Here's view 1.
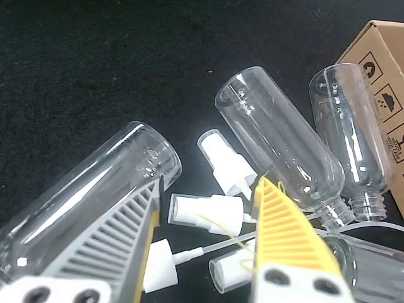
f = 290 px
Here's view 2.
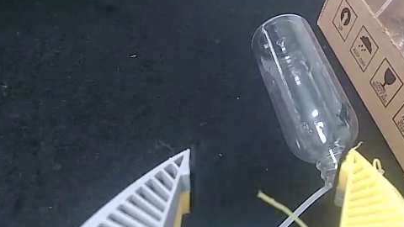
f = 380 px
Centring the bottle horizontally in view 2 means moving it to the left.
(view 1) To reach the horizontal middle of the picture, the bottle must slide left.
